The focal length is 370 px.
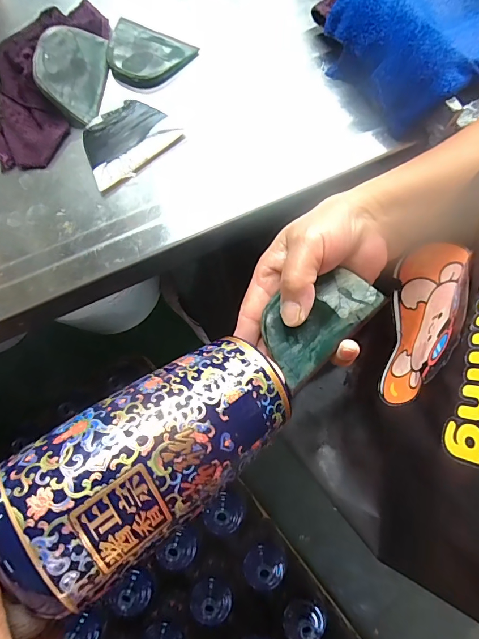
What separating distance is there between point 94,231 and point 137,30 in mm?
201

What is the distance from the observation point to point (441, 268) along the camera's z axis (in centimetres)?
26.8

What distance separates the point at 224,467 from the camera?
205 mm

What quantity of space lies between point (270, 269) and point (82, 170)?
0.611ft

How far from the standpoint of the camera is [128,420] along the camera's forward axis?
19.3 centimetres

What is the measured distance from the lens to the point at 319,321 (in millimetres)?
259

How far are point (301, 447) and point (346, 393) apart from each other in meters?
0.063

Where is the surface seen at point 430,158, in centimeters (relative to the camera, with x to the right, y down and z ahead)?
(13.7, -11.5, 26.8)

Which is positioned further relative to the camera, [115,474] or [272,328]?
[272,328]

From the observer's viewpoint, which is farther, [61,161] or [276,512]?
[276,512]

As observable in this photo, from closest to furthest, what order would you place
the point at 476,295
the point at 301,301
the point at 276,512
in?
the point at 476,295 → the point at 301,301 → the point at 276,512

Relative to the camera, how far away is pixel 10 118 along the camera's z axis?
0.314m

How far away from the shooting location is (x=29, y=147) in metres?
0.313

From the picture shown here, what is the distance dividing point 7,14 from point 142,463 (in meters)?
0.465

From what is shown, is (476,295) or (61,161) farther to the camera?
(61,161)

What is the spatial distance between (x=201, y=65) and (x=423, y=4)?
21.9cm

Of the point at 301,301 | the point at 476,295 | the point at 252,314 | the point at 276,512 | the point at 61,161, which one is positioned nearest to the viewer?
the point at 476,295

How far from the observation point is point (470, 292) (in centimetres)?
20.6

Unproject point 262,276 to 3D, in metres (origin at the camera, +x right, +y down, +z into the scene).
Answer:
(0.016, -0.030, 0.262)

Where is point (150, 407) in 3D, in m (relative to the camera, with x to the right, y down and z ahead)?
(-0.047, 0.047, 0.199)

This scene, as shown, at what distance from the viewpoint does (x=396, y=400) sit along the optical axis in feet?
0.860

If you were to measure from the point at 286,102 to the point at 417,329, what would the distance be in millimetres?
296

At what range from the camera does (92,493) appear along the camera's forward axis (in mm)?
170
